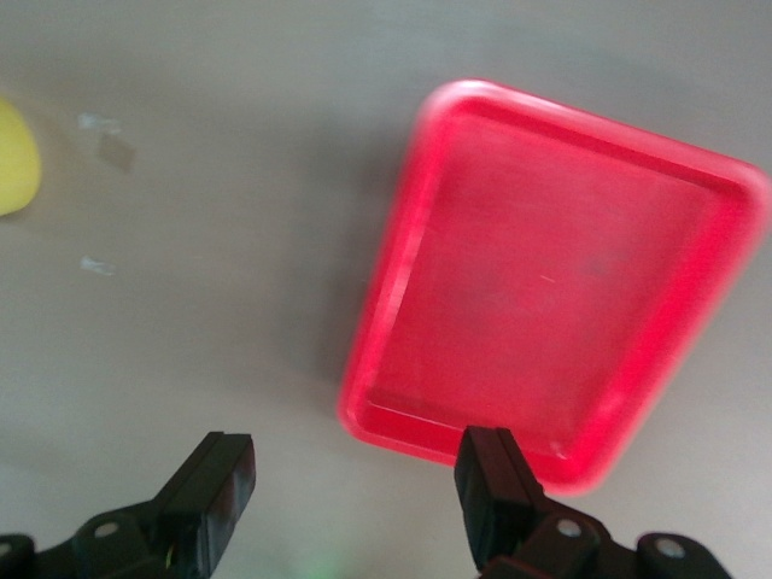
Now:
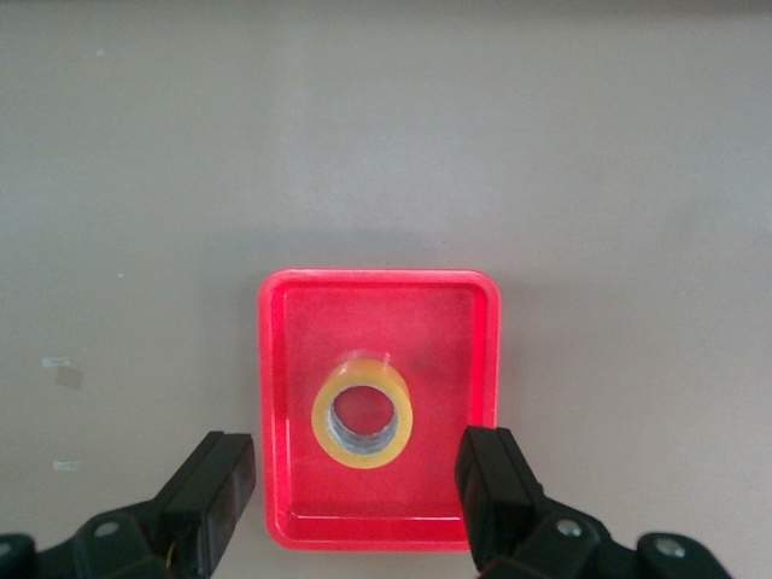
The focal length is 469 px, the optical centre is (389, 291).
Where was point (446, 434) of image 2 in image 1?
[589, 365]
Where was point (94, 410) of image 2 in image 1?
[144, 207]
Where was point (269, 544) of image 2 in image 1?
[328, 422]
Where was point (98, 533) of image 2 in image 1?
on the gripper
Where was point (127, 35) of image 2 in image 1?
out of view
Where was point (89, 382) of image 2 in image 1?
[143, 168]
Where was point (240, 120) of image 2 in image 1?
out of view
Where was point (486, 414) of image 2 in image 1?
[661, 360]
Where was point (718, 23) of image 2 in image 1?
out of view
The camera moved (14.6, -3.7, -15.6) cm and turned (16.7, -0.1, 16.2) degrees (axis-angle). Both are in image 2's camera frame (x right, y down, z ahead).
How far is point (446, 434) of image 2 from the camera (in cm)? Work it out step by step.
Match in image 1: (589, 365)
Lens distortion: small
With the camera's turn undone = (589, 365) rotated by (-16.7, 0.1, -16.2) degrees = (639, 448)
Disparity in x = 639 - 446 = 193 px
Pixels from centre = 639 - 389 = 250 px
Depth = (focal length * move right - pixels from centre * move ahead) / disparity = (469 * 14.6 - 250 * (-15.6)) / 193 = (6847.4 - (-3900)) / 193 = 10747.4 / 193 = 55.7 cm
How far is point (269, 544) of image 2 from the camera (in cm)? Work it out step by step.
Match in image 1: (328, 422)
Lens distortion: small
With the camera's turn undone = (328, 422) rotated by (-16.7, 0.1, -16.2) degrees = (386, 600)
Disparity in x = 386 - 269 = 117 px
Pixels from centre = 386 - 389 = -3 px
Depth = (focal length * move right - pixels from centre * move ahead) / disparity = (469 * 14.6 - (-3) * (-15.6)) / 117 = (6847.4 - 46.8) / 117 = 6800.6 / 117 = 58.1 cm
